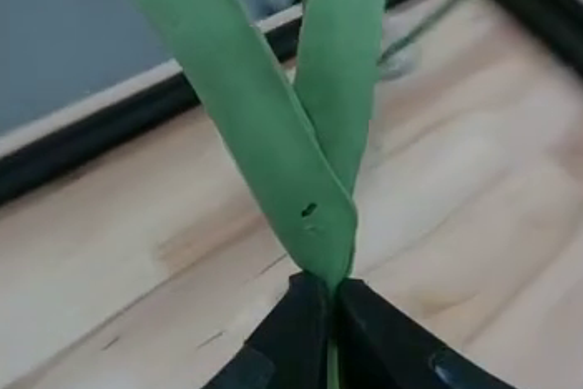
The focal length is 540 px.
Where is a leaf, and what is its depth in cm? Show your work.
Location: (196, 14)
Endpoints: (203, 103), (275, 59)
Size in the image = √((275 - 203)² + (103 - 59)²) = 84 px
Actual size ≈ 1.6 cm
Depth = focal length × actual size / size in the image = 540 × 1.6 / 84 = 10.3 cm
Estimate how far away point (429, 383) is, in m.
0.064
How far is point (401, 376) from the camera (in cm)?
6.6
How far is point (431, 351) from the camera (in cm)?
7.3
